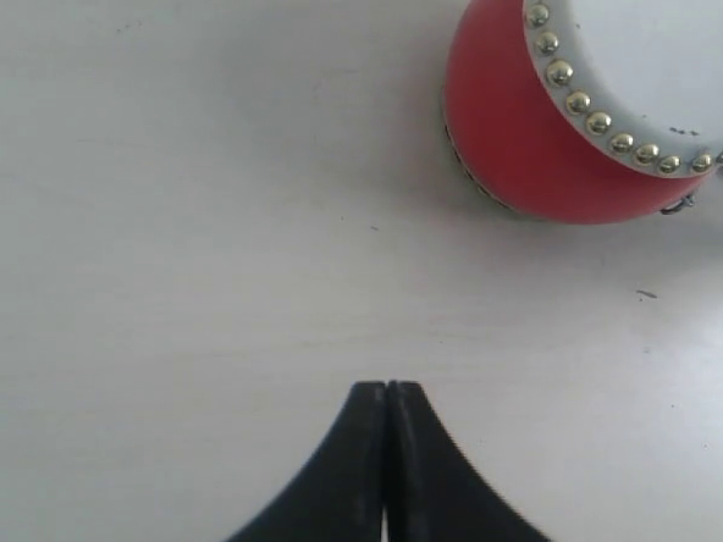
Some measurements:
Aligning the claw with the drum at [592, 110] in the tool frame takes 77 mm to the right and 47 mm up.
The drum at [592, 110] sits 161 mm from the gripper's fingertips.
